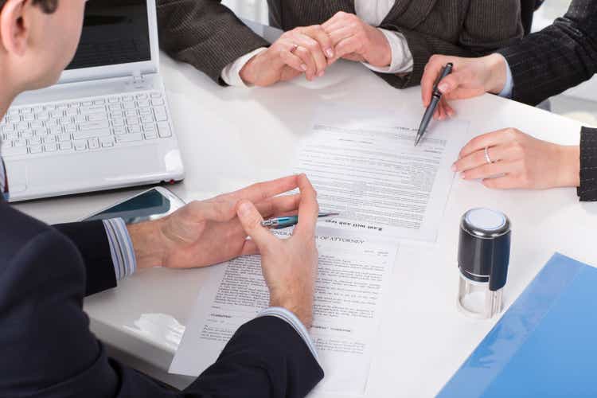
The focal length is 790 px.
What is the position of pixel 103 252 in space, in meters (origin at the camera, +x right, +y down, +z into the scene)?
(-0.29, 0.08, 1.16)

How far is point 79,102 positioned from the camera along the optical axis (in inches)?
57.1

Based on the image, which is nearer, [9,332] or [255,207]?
[9,332]

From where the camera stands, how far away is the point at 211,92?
1573 millimetres

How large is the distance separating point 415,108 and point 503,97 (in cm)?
20

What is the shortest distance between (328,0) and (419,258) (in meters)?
0.80

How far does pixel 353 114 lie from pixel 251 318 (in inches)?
21.2

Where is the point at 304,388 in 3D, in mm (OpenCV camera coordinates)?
(7, 237, 987)

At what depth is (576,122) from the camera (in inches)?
57.7

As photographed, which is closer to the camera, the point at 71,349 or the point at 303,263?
the point at 71,349

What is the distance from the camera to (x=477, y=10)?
5.64 ft

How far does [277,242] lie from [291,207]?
127 millimetres

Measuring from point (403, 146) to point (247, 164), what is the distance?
28cm

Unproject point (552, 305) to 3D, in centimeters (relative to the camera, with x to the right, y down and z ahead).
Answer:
(35, 14, 108)

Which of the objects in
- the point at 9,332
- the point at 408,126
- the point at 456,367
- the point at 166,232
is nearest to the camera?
the point at 9,332

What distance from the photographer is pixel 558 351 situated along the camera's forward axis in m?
1.01

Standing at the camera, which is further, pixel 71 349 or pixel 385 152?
pixel 385 152

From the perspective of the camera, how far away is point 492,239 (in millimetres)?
1008

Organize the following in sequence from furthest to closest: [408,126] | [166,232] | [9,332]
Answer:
[408,126] → [166,232] → [9,332]

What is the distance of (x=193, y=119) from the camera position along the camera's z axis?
1494 millimetres

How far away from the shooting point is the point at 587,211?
1.26 metres

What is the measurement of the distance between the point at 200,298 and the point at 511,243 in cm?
48

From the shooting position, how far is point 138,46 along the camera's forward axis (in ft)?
4.79
